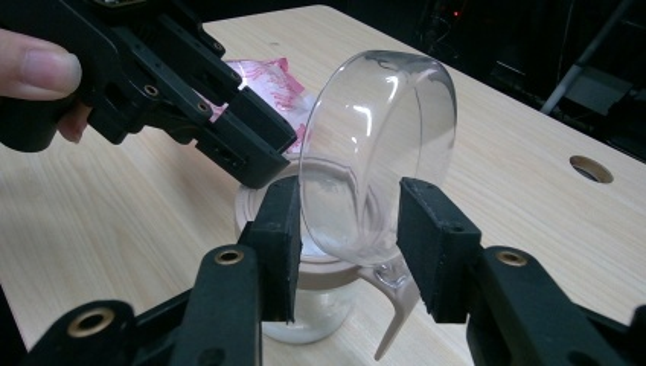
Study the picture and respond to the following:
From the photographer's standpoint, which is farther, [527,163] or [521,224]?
[527,163]

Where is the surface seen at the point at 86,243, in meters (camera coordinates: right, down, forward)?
(-0.169, 0.043, 0.235)

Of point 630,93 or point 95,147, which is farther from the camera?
point 630,93

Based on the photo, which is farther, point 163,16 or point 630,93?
point 630,93

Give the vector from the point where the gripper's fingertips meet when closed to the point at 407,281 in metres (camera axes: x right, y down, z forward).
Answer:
(0.028, 0.037, 0.032)

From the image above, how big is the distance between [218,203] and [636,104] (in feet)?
4.188

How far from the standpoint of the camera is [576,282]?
276 millimetres

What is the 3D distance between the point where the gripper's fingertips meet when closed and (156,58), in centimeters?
10.0

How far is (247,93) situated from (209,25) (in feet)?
1.387

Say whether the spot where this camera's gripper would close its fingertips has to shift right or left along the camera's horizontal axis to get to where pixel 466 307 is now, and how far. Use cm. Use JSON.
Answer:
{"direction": "right", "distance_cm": 2.4}

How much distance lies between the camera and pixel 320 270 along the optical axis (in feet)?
0.478

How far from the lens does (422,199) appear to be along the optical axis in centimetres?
8.8

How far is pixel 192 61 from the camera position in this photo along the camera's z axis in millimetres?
171

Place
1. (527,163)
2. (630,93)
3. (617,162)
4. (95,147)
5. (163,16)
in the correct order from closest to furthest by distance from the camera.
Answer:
1. (163,16)
2. (95,147)
3. (527,163)
4. (617,162)
5. (630,93)

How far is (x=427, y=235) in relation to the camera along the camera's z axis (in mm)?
81

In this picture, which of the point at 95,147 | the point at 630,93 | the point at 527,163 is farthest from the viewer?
the point at 630,93

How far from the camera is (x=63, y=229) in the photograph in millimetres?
239

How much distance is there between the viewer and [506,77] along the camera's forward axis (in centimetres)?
194.3

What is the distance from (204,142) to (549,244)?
31.2cm

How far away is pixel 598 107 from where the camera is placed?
1.365 m

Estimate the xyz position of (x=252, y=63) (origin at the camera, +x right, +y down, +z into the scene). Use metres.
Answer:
(-0.075, -0.128, 0.355)

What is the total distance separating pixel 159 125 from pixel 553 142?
1.557 feet

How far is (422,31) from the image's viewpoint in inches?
67.04

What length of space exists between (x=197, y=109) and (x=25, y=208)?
0.212 m

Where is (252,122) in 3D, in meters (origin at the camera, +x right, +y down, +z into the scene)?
(-0.039, -0.033, 0.183)

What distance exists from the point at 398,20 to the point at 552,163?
1.316 meters

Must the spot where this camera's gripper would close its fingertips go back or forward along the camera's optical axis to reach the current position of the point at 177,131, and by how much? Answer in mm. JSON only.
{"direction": "forward", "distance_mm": 26}
